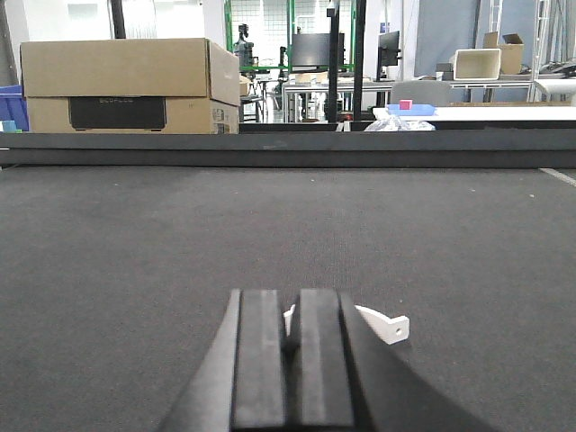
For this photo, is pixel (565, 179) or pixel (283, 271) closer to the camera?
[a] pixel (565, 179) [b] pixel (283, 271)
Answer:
[b]
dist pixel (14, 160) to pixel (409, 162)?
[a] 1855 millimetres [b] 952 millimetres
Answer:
[b]
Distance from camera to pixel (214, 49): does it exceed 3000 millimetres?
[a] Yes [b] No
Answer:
[b]
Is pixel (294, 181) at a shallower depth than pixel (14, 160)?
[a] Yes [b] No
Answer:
[a]
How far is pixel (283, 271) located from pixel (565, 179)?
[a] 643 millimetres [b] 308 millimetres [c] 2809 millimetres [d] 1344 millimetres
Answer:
[a]
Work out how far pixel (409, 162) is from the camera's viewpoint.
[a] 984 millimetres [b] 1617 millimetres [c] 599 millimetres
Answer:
[a]
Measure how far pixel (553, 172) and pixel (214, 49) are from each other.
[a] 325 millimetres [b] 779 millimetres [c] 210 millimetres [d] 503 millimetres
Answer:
[b]
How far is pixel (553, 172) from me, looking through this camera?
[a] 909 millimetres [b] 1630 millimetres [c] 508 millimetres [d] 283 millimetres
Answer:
[a]
